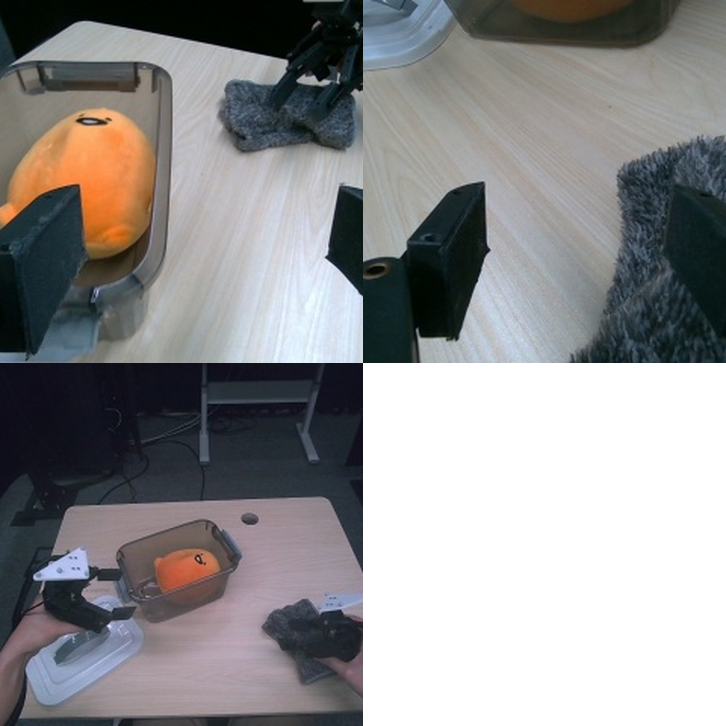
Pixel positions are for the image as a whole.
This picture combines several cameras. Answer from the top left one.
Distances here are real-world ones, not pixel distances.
Quick check: how far is pixel (64, 73) from pixel (14, 104)?
Answer:
5.7 centimetres
I want to know how far the cloth at (251, 124) is from the camera.
Answer:
41.6 centimetres
Estimate how far the cloth at (251, 124) lies from pixel (350, 180) in the physical scene.
Answer:
13.5 centimetres
Pixel (64, 73) vs pixel (129, 22), which is nearer the lens?
Answer:
pixel (64, 73)
how far is it pixel (345, 332) to pixel (35, 221)
Answer:
29.0 centimetres
Determine whether pixel (350, 180) is positioned farther from the camera than pixel (35, 221). True or false?
Answer:
true
